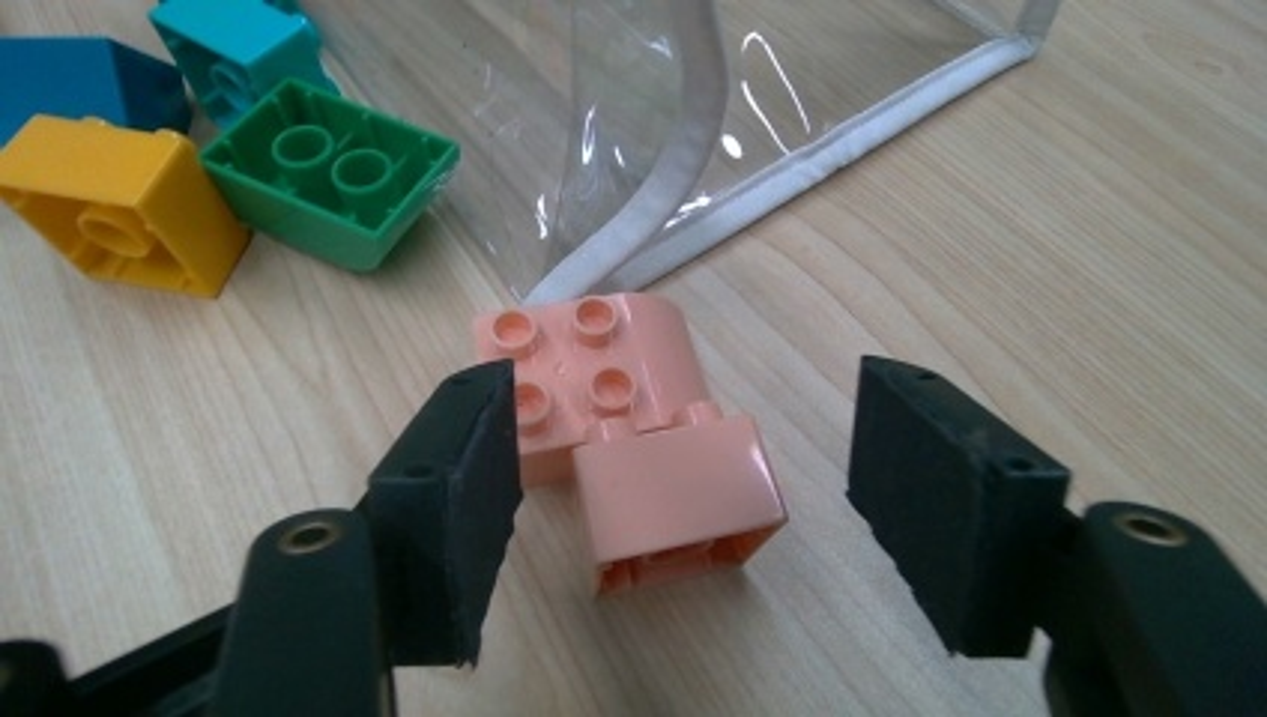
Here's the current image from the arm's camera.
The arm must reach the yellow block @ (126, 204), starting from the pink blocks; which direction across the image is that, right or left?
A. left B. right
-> A
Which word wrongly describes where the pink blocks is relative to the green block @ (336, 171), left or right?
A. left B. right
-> A
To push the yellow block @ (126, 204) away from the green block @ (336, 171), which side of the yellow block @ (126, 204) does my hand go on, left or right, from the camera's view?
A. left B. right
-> B
